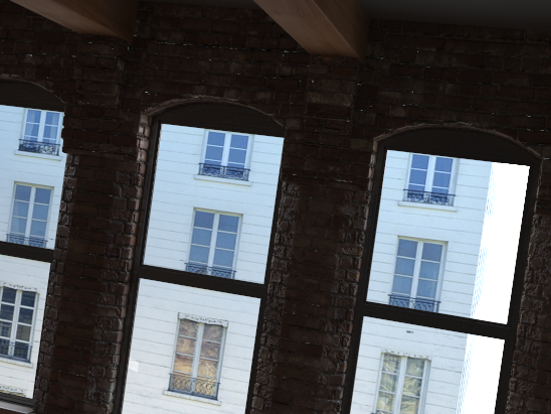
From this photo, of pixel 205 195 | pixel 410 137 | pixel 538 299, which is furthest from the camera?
pixel 205 195

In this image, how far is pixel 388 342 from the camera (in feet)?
17.5

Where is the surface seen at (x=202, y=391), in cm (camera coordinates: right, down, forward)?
(-46, 116, 560)

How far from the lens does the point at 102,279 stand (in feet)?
18.4

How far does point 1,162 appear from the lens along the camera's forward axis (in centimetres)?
603

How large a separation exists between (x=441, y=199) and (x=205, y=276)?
5.06ft

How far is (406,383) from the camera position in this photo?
5.29 metres

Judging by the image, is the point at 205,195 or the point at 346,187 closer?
the point at 346,187

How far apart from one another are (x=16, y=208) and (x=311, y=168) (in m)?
2.11

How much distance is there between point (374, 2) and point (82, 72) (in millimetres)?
1849

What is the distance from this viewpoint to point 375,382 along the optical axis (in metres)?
5.33

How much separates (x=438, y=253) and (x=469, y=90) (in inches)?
38.1

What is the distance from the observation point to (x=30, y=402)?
5878 mm

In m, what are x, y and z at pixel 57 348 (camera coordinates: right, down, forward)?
(-1.40, 0.90, 5.67)

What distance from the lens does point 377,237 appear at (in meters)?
5.38

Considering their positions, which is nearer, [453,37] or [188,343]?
[453,37]

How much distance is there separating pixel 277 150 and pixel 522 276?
1642 mm

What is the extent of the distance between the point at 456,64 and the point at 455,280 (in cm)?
125

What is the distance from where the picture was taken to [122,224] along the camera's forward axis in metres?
5.63

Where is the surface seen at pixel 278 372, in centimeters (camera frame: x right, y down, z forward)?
(1, 98, 530)

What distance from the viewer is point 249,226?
18.3 ft

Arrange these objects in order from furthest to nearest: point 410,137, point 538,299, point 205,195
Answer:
1. point 205,195
2. point 410,137
3. point 538,299
